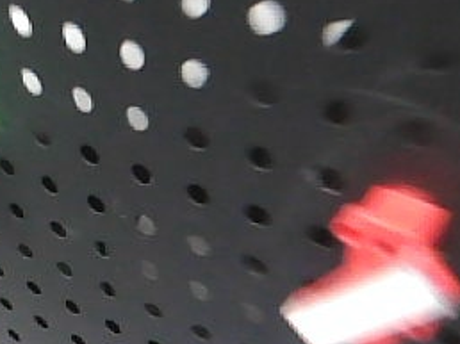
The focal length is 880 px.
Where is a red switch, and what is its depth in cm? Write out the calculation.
Pixel: (380, 282)
Endpoints: (304, 343), (451, 216)
Apparent size = √((451 − 304)² + (343 − 216)²) = 194 px
True size ≈ 4.4 cm
Distance from the camera = focal length × true size ÷ apparent size = 880 × 4.4 ÷ 194 = 20.0 cm
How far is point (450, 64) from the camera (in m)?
0.167
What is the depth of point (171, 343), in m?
0.268
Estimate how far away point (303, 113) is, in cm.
19.2
